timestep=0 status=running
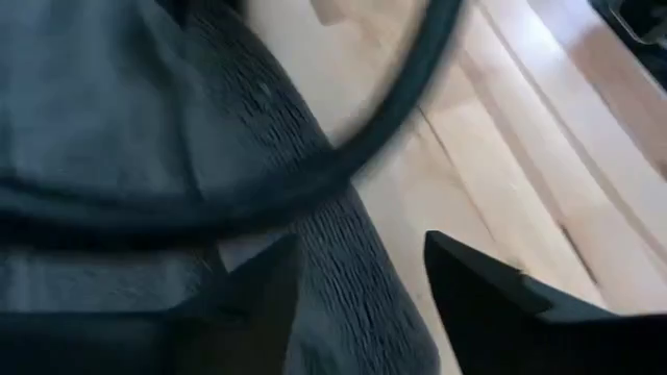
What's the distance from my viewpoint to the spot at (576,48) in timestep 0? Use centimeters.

27.9

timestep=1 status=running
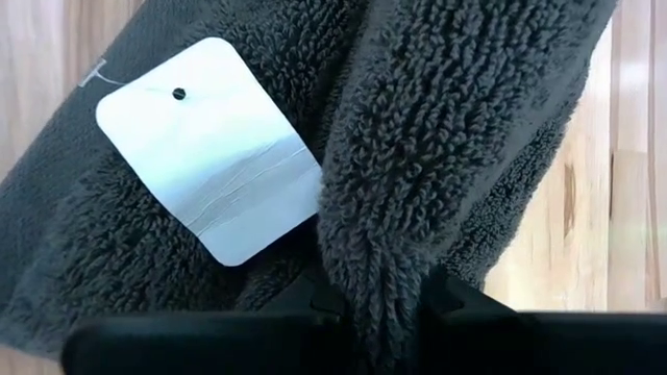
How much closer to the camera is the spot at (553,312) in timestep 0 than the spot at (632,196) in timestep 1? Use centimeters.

15.3

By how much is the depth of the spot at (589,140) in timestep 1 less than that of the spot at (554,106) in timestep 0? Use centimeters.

6.7

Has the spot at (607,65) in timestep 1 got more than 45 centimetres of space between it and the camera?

no

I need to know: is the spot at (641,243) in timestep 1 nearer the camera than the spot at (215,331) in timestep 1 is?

no

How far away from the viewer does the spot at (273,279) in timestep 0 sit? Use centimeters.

7.1

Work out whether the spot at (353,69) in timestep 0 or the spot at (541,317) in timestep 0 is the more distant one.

spot at (353,69) in timestep 0

